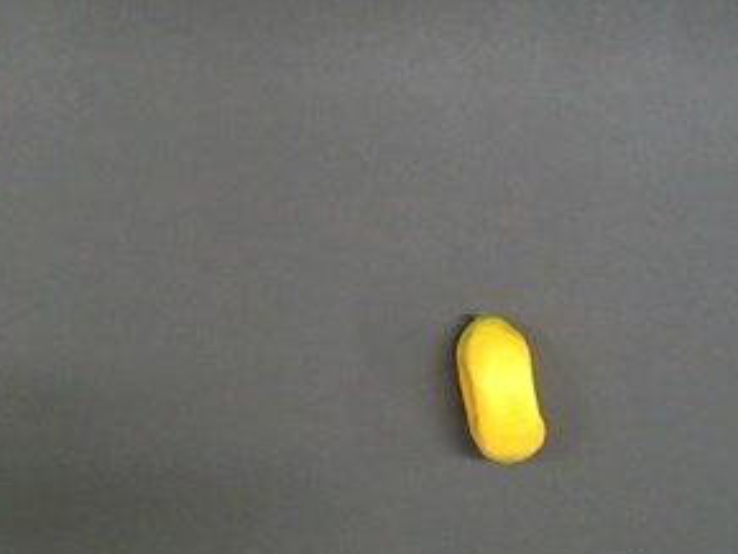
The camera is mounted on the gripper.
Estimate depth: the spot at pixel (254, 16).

~22.3 inches

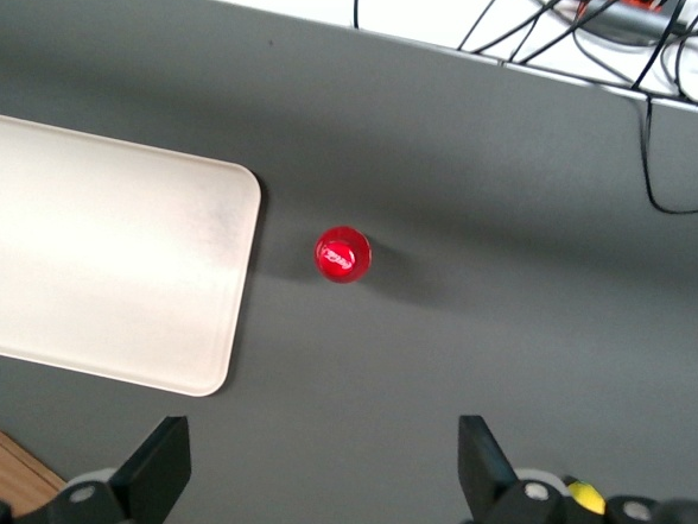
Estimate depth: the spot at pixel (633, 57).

~20.2 inches

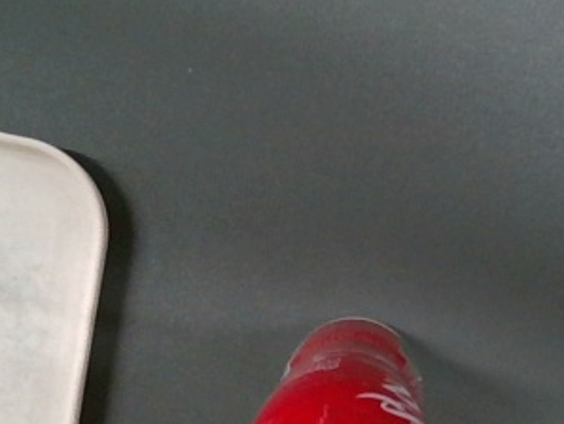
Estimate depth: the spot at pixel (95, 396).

~11.9 inches

